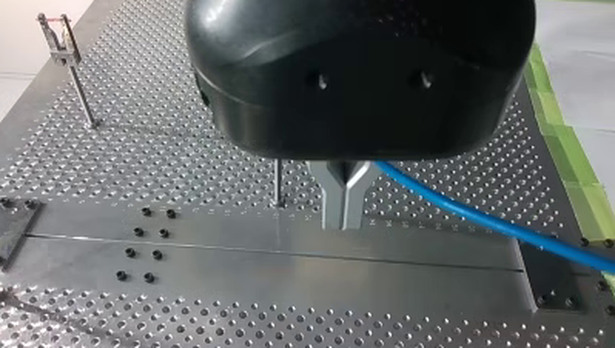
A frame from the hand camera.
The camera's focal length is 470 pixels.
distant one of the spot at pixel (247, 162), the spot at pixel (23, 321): the spot at pixel (247, 162)
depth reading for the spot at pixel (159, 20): 0.891 meters
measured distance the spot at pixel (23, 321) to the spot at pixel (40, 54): 1.625 meters
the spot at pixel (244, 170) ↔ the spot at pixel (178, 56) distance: 0.302 meters
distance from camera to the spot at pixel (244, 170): 0.629 meters
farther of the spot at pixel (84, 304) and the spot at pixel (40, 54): the spot at pixel (40, 54)
